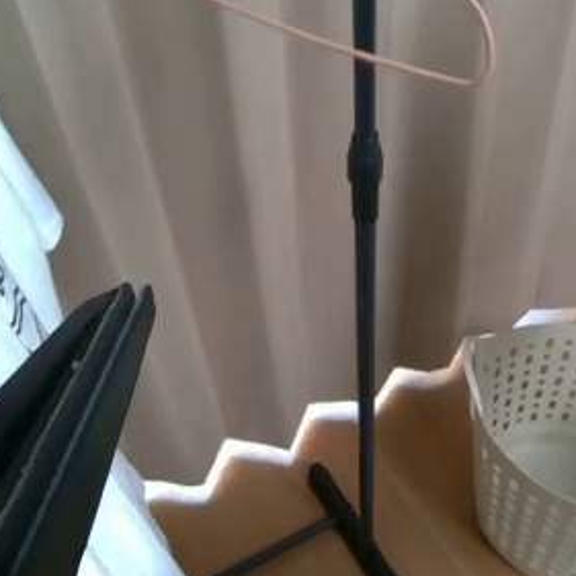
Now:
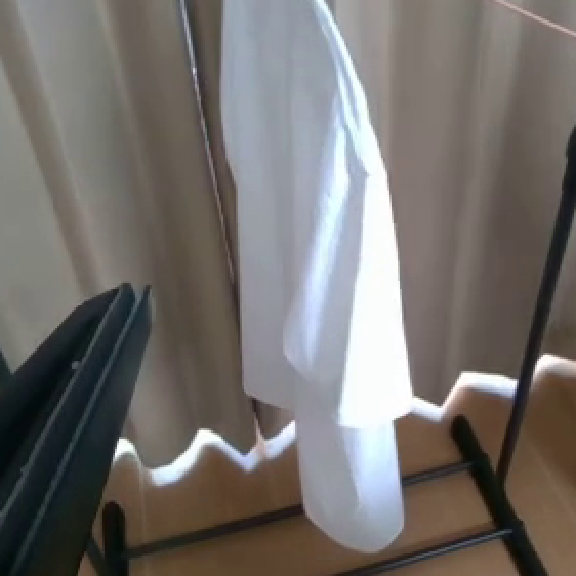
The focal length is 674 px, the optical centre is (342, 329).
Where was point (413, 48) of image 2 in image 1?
[141, 60]
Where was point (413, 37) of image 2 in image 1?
[137, 47]
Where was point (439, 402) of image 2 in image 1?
[286, 445]
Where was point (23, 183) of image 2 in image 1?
out of view
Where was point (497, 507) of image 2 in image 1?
[369, 564]
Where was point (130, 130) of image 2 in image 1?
out of view
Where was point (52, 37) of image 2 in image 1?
out of view
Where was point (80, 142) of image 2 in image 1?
out of view
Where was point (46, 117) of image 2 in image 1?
out of view
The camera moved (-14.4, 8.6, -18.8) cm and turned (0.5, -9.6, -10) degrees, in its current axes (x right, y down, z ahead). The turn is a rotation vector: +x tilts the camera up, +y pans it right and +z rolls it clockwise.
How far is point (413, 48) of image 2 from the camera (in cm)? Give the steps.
Same point in image 1: (141, 60)
Lens distortion: small
With the camera's turn undone = (141, 60) rotated by (-0.5, 9.6, 10) degrees = (306, 54)
Shift in x = 306 - 413 = -107 px
Pixels from centre = 306 - 342 = -36 px
Depth = (focal length * move right - pixels from centre * move ahead) / shift = (674 * (-14.4) - (-36) * (-18.8)) / (-107) = (-9705.6 - 676.8) / (-107) = -10382.4 / (-107) = 97.0 cm
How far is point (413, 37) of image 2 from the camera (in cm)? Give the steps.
Same point in image 1: (137, 47)
Lens distortion: small
With the camera's turn undone = (137, 47) rotated by (-0.5, 9.6, 10) degrees = (305, 41)
Shift in x = 305 - 413 = -108 px
Pixels from centre = 305 - 342 = -37 px
Depth = (focal length * move right - pixels from centre * move ahead) / shift = (674 * (-14.4) - (-37) * (-18.8)) / (-108) = (-9705.6 - 695.6) / (-108) = -10401.2 / (-108) = 96.3 cm
